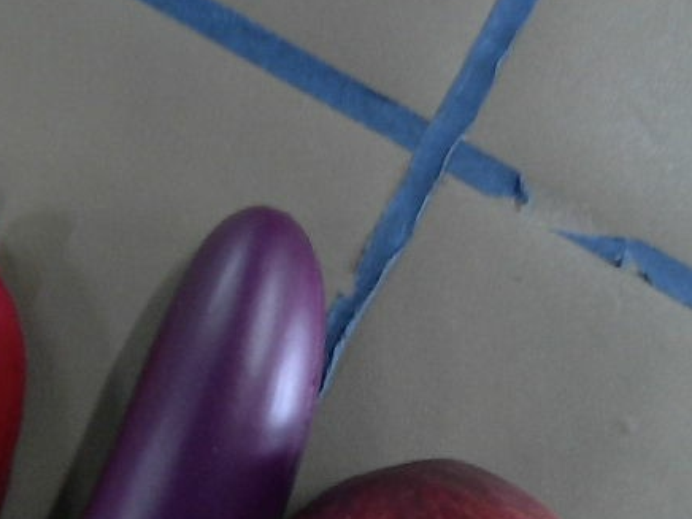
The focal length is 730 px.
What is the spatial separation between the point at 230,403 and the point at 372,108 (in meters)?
0.092

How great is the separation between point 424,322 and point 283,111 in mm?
69

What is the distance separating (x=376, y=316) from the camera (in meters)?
0.196

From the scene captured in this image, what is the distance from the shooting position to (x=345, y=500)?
0.477ft

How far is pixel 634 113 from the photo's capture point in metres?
0.204

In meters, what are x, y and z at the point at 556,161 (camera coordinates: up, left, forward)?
(0.027, -0.058, 0.202)

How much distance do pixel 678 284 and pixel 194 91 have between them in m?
0.142

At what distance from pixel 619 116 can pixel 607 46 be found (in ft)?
0.066

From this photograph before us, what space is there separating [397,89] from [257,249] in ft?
0.220

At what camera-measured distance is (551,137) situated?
0.665 ft

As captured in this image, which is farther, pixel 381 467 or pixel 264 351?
pixel 381 467

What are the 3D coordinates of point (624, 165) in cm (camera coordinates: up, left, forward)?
(2.6, -7.7, 20.3)

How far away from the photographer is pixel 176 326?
16.4cm

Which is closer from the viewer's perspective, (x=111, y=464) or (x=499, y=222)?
(x=111, y=464)

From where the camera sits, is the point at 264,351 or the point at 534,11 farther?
the point at 534,11

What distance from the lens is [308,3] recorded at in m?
0.204

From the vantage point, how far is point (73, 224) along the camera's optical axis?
0.196 metres

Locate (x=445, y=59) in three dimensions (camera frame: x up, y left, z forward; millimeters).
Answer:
(55, -27, 204)

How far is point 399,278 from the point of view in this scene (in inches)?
7.76

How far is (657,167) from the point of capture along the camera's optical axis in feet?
0.666

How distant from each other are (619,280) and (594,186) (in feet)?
0.088
